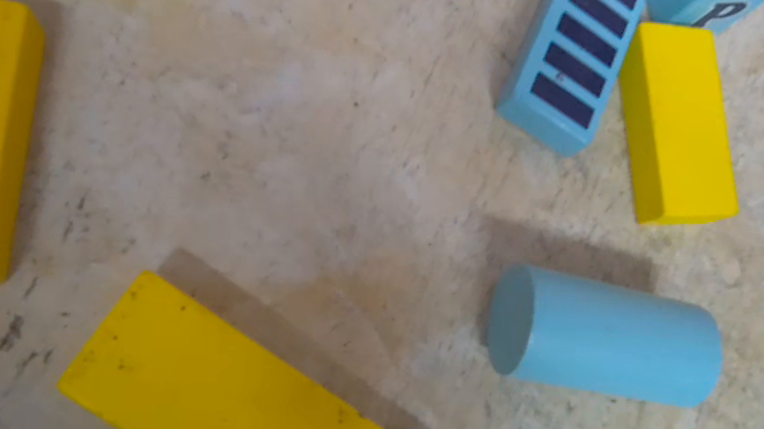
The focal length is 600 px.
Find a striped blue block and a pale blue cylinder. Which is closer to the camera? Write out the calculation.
Striped blue block: at (560, 88), depth ≈ 17.8 cm
Pale blue cylinder: at (578, 334), depth ≈ 15.2 cm
Comparison: 15.2 < 17.8
Closer to the camera: pale blue cylinder
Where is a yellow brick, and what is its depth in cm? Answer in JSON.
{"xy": [166, 370], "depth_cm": 13.2}
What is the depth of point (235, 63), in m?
0.161
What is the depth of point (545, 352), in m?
0.150
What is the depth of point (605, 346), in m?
0.155
